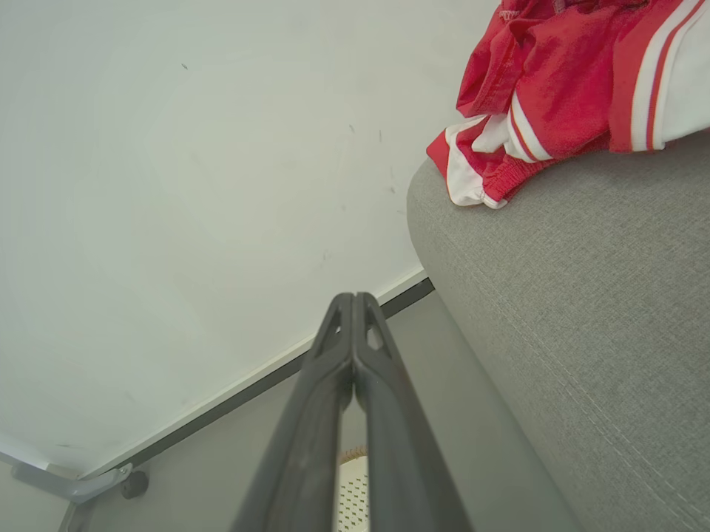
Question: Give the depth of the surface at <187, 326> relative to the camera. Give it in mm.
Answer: The distance between the lens and the surface at <187, 326> is 749mm.

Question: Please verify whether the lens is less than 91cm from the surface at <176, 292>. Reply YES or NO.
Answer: YES

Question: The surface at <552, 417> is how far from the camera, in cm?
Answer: The surface at <552, 417> has a depth from the camera of 21.7cm.

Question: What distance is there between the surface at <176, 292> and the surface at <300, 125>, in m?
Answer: Straight-line distance, the surface at <176, 292> to the surface at <300, 125>: 0.399m.

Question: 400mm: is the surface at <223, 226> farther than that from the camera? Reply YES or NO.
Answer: YES

